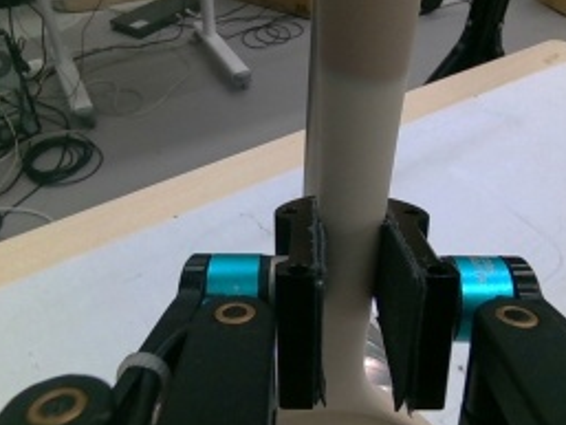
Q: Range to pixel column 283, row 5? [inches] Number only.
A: 94
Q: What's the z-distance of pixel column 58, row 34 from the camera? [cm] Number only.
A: 175
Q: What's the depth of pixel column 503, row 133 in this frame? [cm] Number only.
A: 53
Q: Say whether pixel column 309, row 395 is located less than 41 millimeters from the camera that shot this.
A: No
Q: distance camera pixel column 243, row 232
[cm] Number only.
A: 42
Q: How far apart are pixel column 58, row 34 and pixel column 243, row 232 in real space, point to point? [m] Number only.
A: 1.67
